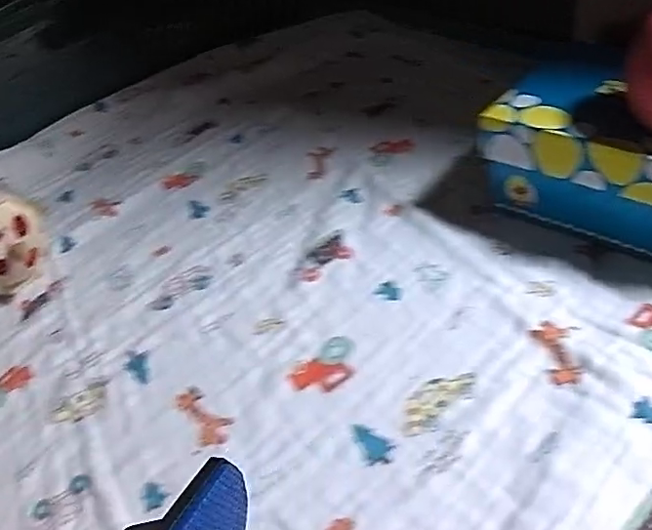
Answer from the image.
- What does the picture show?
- A white cloth printed with small colorful animals and vehicles is spread out, with a blue and yellow box at the right, a pale red-spotted object at the left edge and a blue gripper tip at the bottom.
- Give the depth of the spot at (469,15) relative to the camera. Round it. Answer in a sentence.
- The depth of the spot at (469,15) is 28 inches.
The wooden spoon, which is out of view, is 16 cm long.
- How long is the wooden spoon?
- 16 cm
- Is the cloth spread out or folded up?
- The cloth is spread out, with some wrinkles.
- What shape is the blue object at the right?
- It is a rectangular box.
